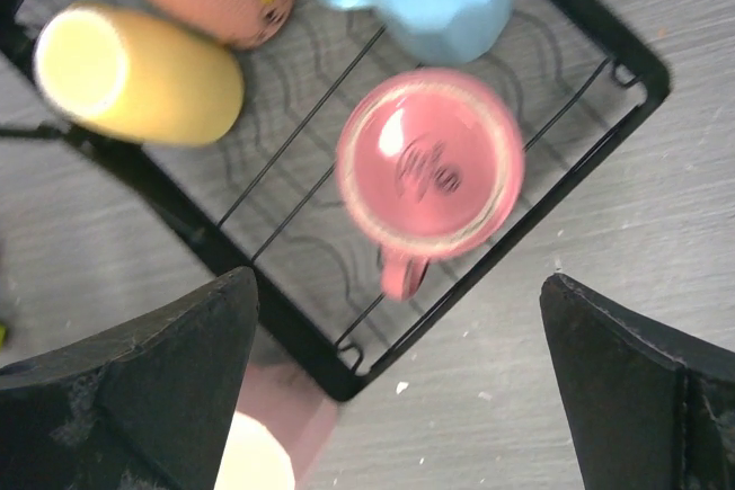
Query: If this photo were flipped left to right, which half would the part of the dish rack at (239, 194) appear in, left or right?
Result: right
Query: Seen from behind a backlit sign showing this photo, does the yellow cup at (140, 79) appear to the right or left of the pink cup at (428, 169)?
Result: right
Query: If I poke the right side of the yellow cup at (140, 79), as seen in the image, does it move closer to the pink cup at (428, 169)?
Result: no
